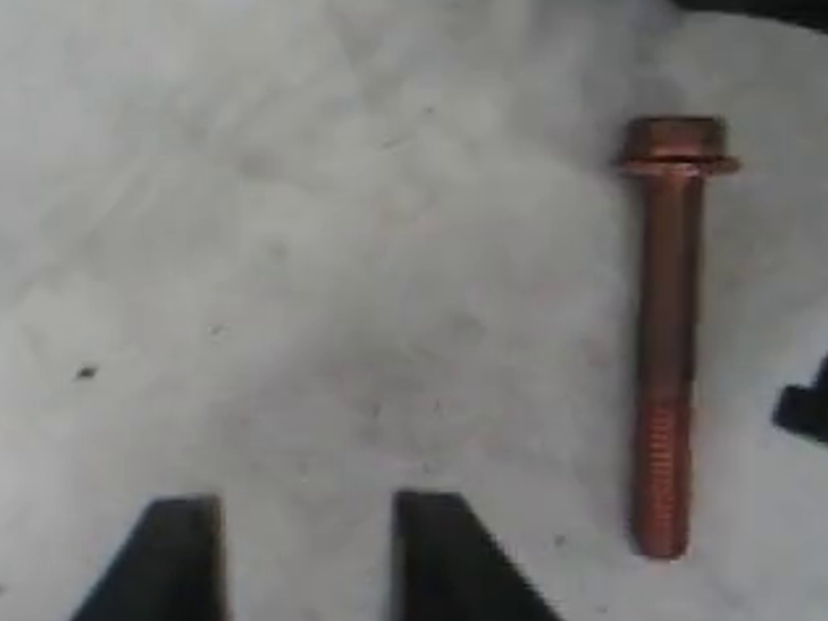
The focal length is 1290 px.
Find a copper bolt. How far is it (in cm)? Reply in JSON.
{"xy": [666, 340], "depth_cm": 23.6}
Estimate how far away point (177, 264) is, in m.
0.216
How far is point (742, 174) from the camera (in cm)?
24.4
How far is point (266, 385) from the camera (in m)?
0.220
